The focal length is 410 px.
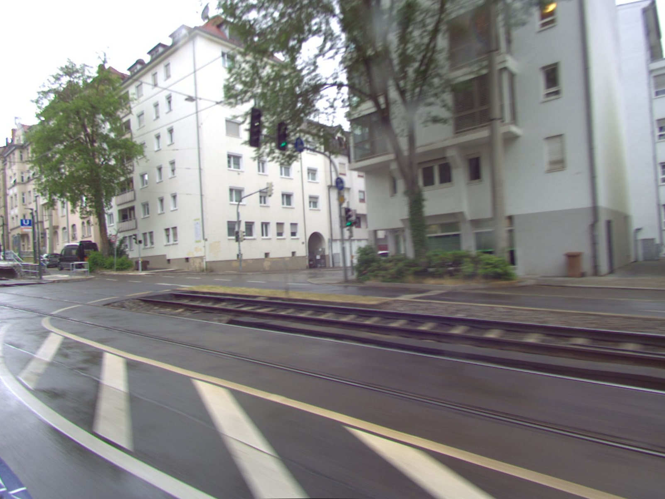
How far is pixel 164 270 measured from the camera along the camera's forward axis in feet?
111

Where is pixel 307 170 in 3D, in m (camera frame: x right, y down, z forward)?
(-2.52, -7.63, 41.30)

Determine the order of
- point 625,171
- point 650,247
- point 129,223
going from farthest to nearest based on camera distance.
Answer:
point 129,223, point 650,247, point 625,171

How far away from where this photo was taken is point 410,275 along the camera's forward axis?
15.6m

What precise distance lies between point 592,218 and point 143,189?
35600 mm

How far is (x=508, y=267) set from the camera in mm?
14254

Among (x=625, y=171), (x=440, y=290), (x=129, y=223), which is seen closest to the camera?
(x=440, y=290)

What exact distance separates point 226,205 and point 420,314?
2683 cm

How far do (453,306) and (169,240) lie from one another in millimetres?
30544

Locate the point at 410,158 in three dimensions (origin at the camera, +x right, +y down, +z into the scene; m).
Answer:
(3.03, -3.43, 16.29)

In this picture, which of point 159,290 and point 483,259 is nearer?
point 483,259

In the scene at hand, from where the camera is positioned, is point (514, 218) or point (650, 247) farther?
point (650, 247)

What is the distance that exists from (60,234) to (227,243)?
35.0 m

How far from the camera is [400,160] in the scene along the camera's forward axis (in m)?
19.9

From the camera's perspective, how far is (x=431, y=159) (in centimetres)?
1919

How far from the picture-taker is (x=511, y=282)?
46.7ft

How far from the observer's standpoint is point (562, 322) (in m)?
7.91

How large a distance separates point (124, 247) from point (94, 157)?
405 inches

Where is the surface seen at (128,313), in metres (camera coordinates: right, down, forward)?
(-4.89, 1.48, 9.71)

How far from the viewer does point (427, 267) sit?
16.2 metres

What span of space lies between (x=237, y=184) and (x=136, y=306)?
23.2m

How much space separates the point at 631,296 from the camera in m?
11.4

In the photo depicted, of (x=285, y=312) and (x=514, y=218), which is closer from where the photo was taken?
(x=285, y=312)
